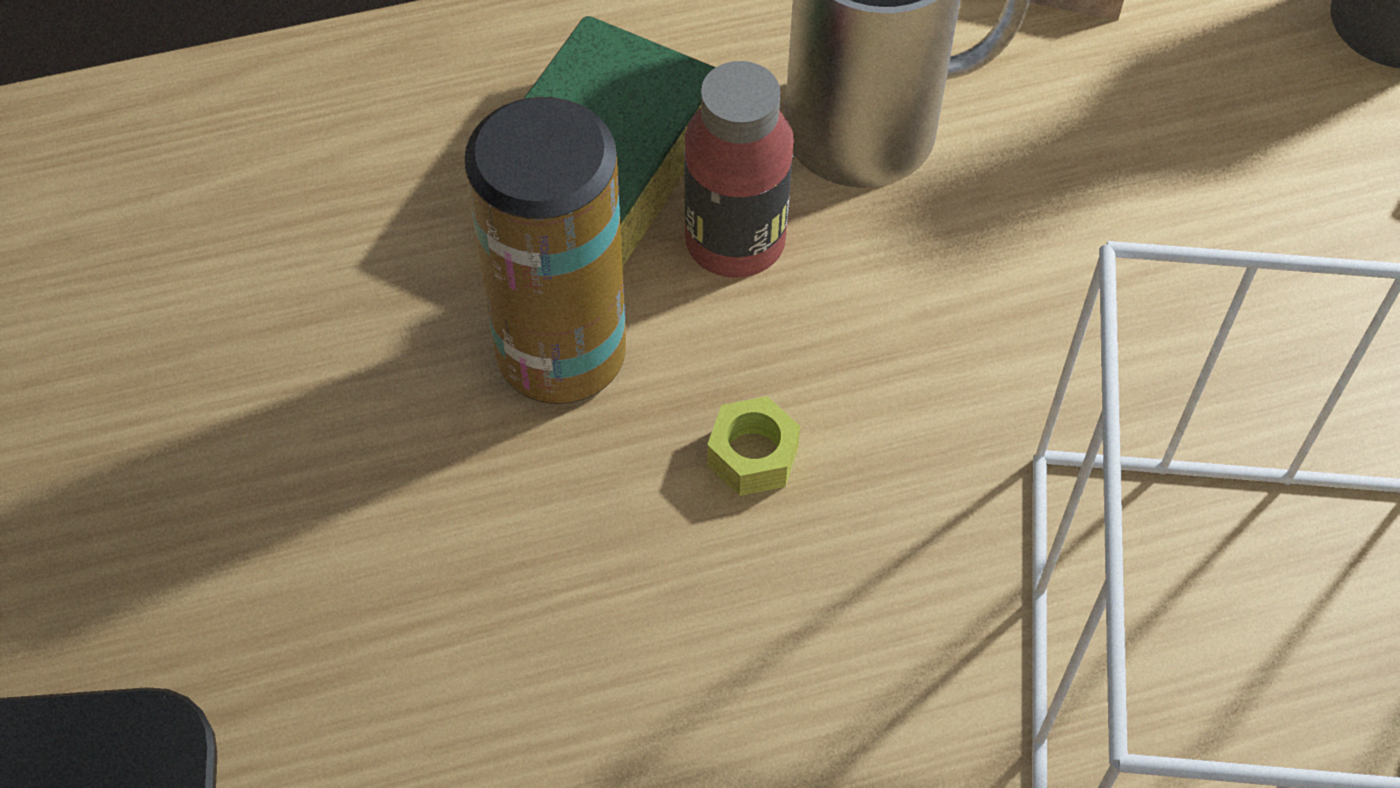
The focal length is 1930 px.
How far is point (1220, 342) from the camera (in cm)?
67.5
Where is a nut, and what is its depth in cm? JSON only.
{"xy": [753, 422], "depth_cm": 76.0}
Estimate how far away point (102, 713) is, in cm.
69.5
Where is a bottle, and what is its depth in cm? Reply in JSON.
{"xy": [737, 172], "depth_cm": 74.6}
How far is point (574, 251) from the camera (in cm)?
68.3
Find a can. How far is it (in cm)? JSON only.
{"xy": [549, 246], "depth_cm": 67.6}
